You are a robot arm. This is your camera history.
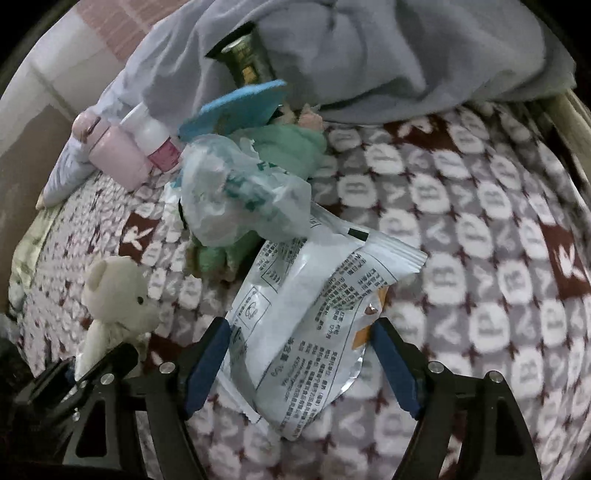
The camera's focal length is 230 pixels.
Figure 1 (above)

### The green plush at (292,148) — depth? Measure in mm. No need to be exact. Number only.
121

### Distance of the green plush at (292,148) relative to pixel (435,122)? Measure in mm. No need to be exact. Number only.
118

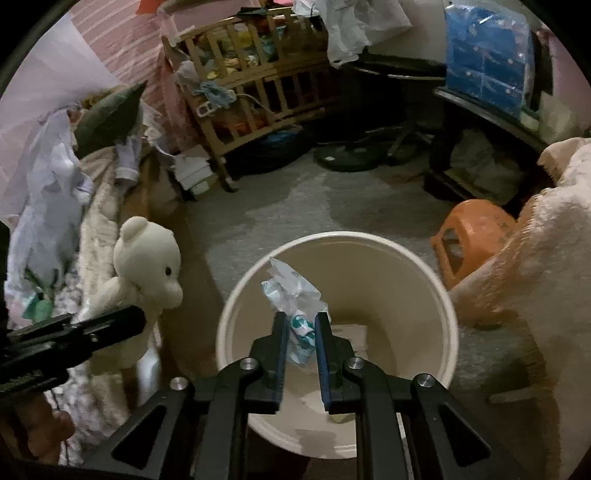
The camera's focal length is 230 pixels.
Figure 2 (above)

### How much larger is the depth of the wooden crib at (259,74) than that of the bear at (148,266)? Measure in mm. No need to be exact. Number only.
607

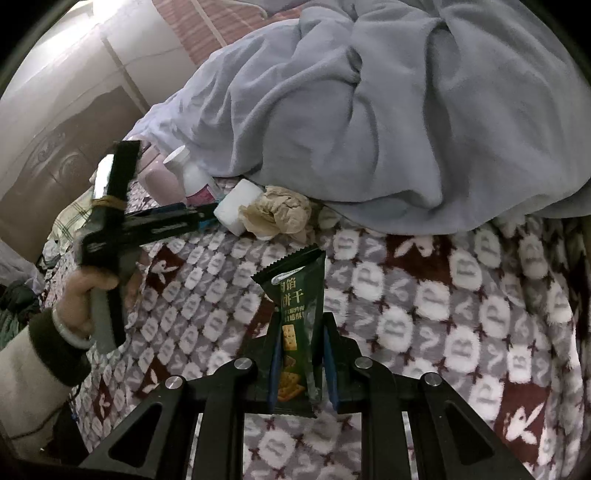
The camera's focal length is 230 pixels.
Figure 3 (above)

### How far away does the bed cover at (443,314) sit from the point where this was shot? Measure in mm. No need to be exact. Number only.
122

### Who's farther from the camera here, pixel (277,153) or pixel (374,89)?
pixel (277,153)

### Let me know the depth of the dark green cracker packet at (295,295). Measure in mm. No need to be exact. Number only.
106

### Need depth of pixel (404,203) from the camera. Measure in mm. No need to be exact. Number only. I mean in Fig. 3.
152

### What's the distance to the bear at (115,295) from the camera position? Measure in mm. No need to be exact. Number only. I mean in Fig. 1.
103

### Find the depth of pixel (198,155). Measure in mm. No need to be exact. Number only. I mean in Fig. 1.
83

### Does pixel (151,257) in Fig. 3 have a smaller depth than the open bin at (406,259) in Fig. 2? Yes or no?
no

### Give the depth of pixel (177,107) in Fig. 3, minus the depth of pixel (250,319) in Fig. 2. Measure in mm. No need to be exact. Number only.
45

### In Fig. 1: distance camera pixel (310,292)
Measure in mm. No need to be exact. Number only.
92

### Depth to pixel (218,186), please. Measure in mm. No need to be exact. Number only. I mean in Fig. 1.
86

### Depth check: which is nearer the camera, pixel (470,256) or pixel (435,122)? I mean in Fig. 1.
pixel (470,256)

